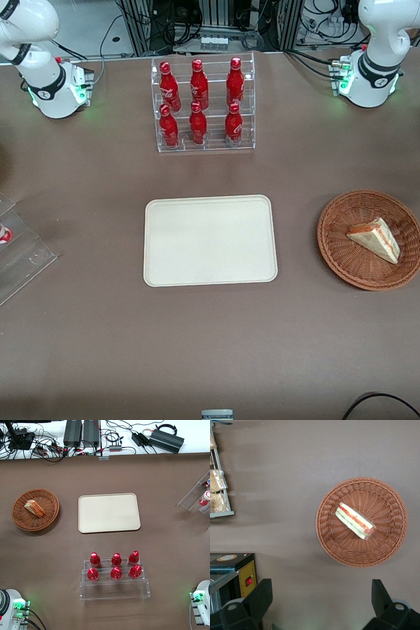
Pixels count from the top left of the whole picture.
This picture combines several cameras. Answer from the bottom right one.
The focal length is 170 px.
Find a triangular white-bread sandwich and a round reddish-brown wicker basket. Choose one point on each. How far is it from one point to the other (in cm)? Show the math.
Triangular white-bread sandwich: at (356, 519), depth ≈ 49.6 cm
Round reddish-brown wicker basket: at (330, 540), depth ≈ 58.7 cm
Difference in the image plane ≈ 10.4 cm
Depth difference = 58.7 − 49.6 = 9.1 cm
Distance = √(difference in the image plane² + depth difference²) = √(10.4² + 9.1²) = 13.8 cm
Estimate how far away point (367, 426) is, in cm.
54.2
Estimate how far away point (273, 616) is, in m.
0.679
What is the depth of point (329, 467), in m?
0.570
